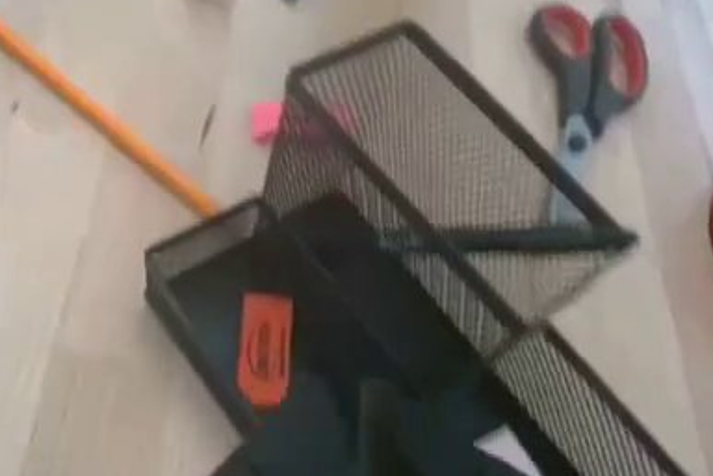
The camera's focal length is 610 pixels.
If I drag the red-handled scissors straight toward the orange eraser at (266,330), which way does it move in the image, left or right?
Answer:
left
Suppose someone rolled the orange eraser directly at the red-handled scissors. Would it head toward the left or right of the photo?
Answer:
right
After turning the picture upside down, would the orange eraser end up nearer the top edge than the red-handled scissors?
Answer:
yes
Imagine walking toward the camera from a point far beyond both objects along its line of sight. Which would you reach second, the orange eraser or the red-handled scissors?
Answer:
the orange eraser
